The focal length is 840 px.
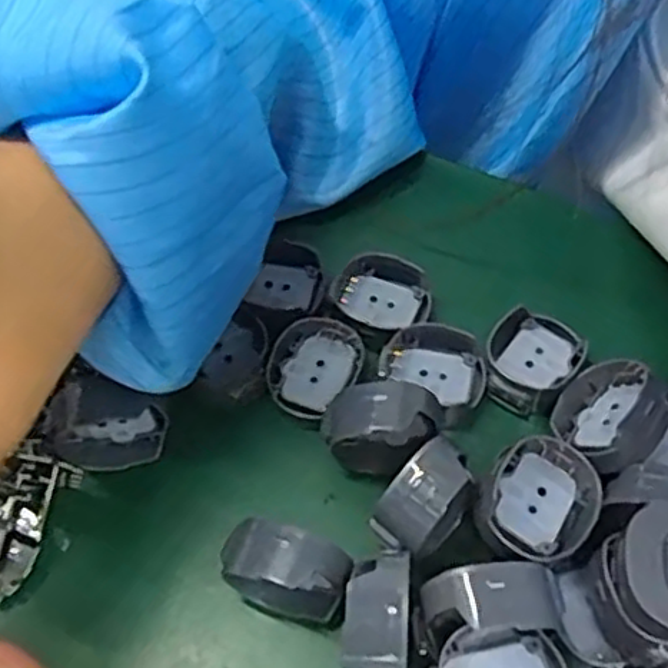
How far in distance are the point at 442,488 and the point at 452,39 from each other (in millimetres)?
159

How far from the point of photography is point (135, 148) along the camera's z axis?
0.16 meters

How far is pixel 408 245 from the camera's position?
256mm

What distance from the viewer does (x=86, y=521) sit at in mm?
219

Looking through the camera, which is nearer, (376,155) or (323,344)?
(323,344)

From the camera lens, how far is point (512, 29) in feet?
0.87

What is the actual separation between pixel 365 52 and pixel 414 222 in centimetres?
5.4

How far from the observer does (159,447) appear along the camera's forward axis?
22.6cm

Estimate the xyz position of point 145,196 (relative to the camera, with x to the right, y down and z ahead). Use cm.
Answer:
(-3.8, -2.7, 16.9)

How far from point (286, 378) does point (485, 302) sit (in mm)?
62

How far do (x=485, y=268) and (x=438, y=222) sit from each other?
2.3 centimetres

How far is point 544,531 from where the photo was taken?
0.637ft

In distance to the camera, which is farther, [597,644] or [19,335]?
[597,644]

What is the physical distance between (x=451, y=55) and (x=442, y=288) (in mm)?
90

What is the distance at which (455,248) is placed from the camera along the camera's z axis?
0.854 ft

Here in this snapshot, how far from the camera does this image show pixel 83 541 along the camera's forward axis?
0.22 meters

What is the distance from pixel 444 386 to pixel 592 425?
0.131 ft

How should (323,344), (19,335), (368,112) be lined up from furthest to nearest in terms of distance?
(368,112) → (323,344) → (19,335)

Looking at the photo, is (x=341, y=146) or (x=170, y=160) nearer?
(x=170, y=160)

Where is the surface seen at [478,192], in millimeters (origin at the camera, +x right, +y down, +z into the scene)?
(48, -47, 279)

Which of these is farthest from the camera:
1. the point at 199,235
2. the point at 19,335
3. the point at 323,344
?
the point at 323,344

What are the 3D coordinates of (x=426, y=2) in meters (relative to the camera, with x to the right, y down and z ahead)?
(0.029, -0.105, 0.265)

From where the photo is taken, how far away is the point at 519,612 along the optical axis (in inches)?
6.68
